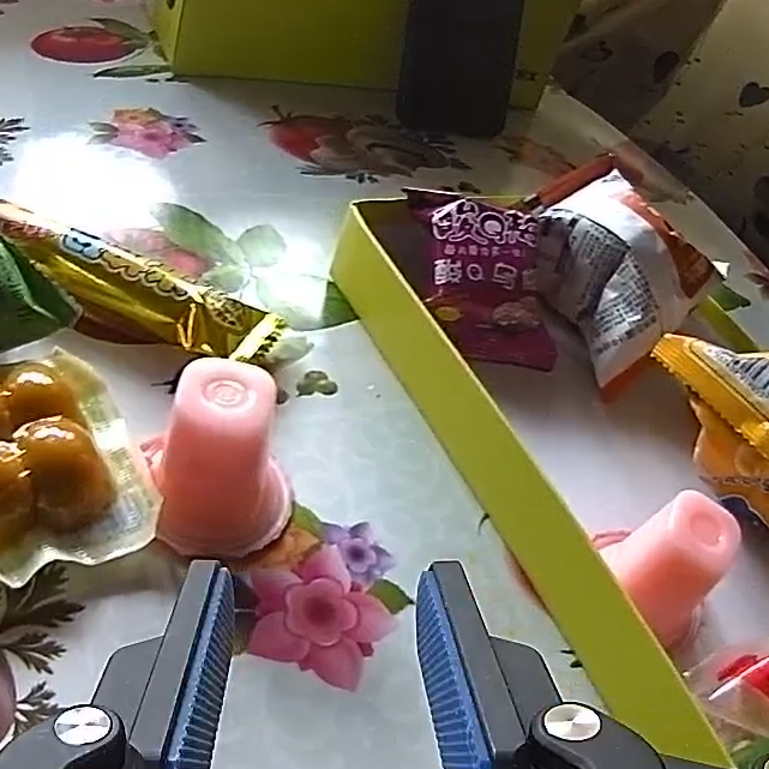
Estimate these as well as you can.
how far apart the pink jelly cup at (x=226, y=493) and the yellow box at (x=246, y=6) Approximately 32.0 cm
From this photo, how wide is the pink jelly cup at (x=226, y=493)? Approximately 3.1 cm
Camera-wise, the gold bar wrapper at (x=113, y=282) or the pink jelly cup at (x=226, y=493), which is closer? The pink jelly cup
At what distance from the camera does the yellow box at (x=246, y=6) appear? Approximately 38.4 cm
